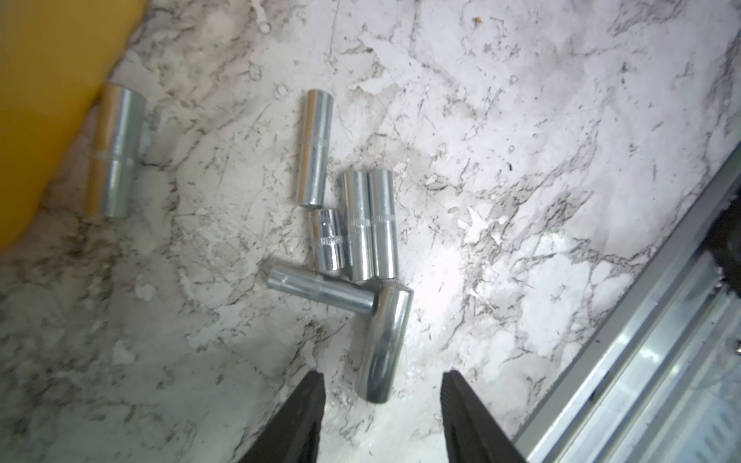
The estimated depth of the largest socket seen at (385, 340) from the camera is 4.4 in.
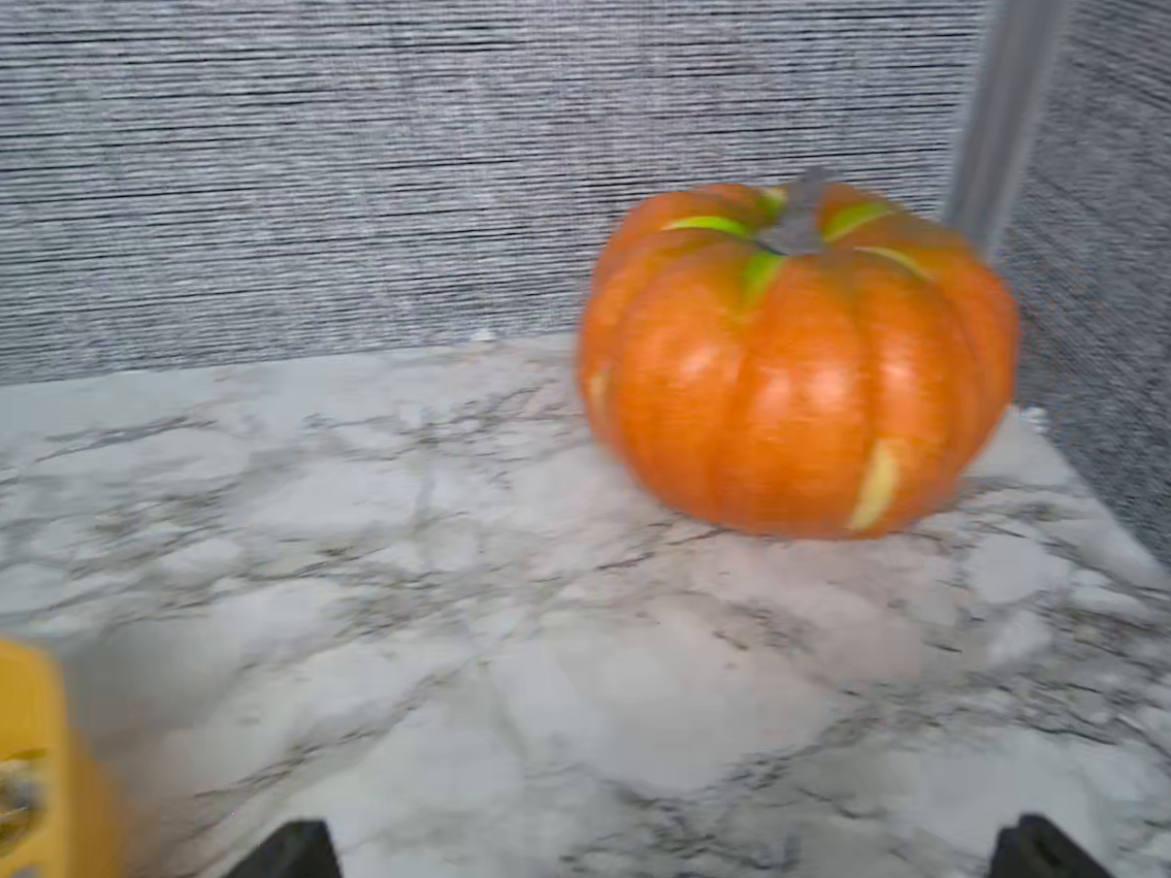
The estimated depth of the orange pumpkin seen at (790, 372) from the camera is 11.4 in.
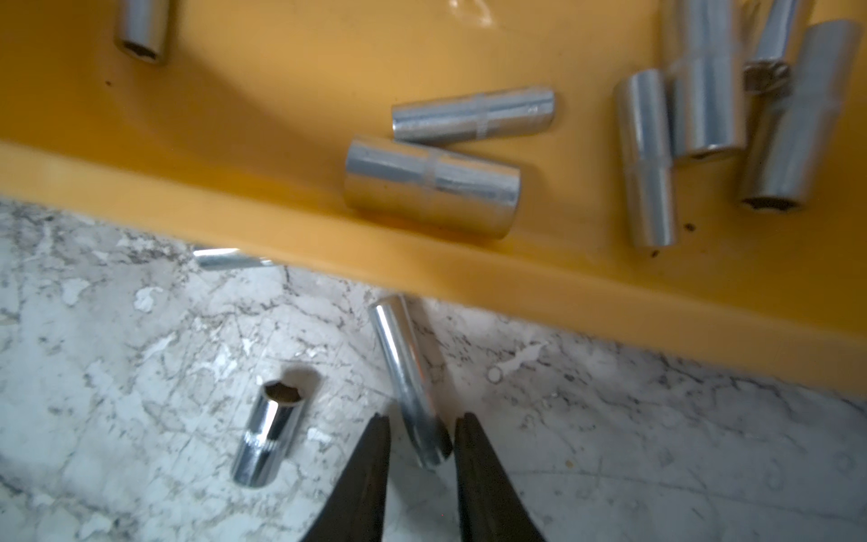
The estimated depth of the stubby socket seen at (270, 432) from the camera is 3.6 in.
